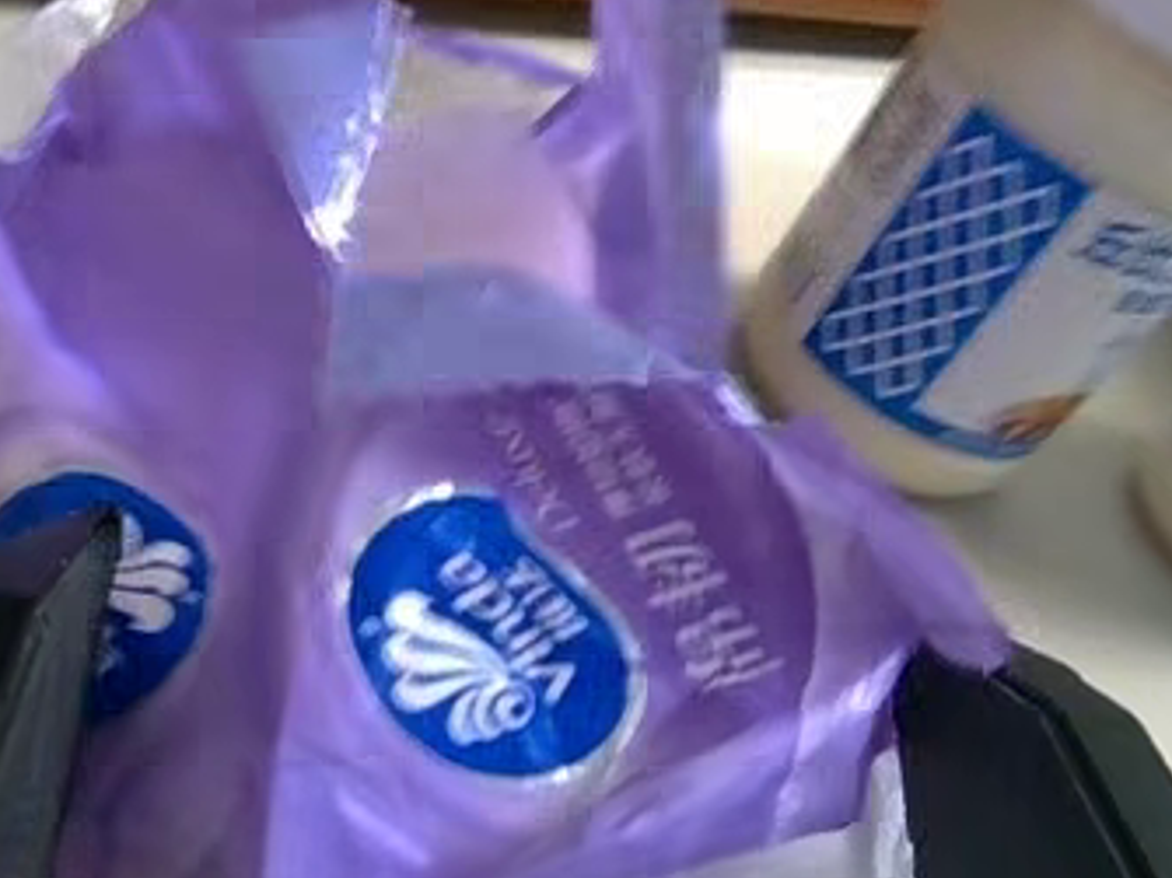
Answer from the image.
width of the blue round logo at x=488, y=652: 23 mm
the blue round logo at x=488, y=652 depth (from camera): 104 mm
